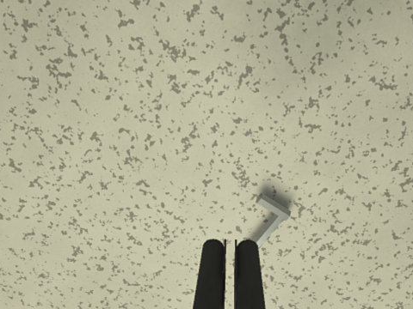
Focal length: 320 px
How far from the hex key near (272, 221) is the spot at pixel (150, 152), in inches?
About 2.6 inches apart.
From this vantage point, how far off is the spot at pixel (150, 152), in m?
The spot at pixel (150, 152) sits about 0.150 metres away.
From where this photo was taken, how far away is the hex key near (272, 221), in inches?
Approximately 5.9 inches.
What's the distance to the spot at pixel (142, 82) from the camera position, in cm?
13.9 centimetres.
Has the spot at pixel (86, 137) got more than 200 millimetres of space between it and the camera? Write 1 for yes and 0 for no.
0
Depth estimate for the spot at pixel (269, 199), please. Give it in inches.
Its depth is about 5.8 inches.
